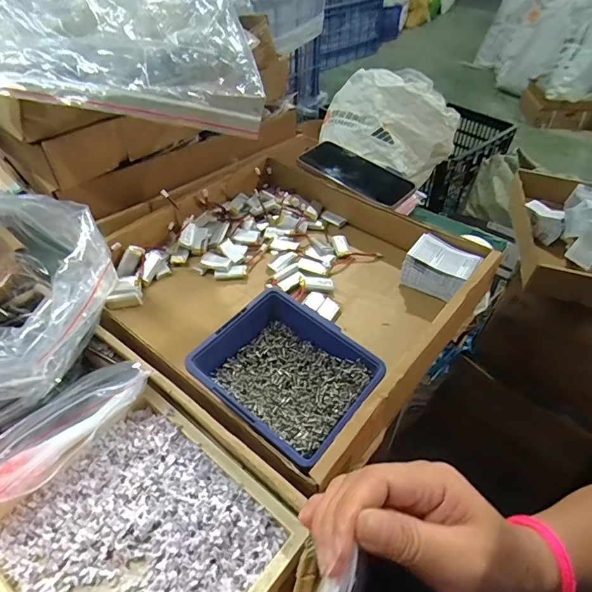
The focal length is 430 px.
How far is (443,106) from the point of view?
1.239 metres

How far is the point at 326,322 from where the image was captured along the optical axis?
0.404m

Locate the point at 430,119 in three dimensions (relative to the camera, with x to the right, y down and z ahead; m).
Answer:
(0.391, -0.513, 1.237)

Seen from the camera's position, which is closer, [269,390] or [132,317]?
[269,390]

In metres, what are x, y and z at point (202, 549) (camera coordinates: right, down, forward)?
(-0.066, 0.180, 0.303)

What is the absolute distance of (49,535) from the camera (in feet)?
1.034

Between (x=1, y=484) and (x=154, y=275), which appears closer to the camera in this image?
(x=1, y=484)

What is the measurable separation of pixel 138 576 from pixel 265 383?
0.554ft

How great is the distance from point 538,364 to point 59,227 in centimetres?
85.8

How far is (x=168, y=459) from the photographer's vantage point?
1.138ft

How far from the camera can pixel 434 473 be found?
0.713 ft

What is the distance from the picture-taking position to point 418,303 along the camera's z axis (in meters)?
0.498

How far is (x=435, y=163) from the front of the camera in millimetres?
1351

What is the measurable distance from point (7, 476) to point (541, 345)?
86.2cm

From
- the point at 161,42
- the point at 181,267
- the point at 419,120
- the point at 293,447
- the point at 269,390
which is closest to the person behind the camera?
the point at 293,447

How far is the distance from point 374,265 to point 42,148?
0.404m

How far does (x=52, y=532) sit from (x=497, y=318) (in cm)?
83.0

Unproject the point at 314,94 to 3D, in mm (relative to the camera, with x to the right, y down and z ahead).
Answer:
(80, -862, 1819)

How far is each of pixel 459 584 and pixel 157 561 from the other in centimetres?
21.2

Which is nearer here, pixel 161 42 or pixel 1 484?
pixel 1 484

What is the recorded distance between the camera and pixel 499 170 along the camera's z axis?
1465mm

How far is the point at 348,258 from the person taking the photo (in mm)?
553

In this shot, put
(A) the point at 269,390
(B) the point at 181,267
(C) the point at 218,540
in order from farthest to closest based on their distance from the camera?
(B) the point at 181,267 > (A) the point at 269,390 > (C) the point at 218,540
